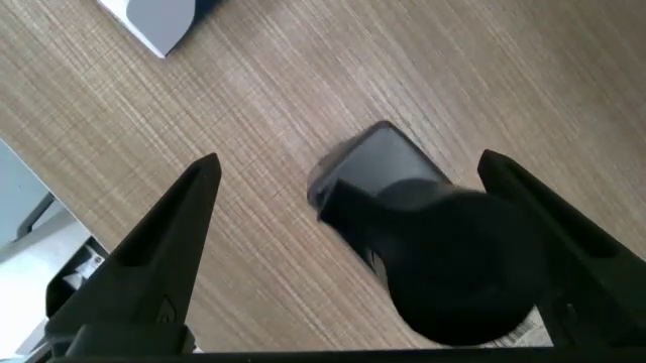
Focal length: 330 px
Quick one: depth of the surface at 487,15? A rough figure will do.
Estimated at 7 in.

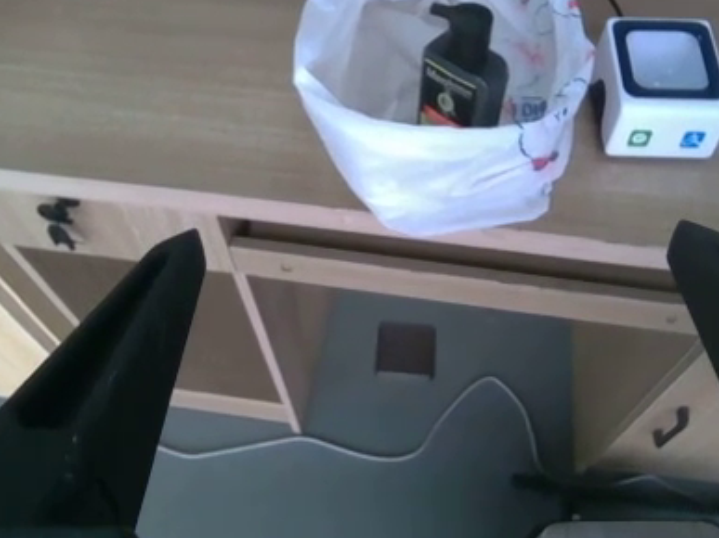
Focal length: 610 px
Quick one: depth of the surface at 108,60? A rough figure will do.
Estimated at 24 in.

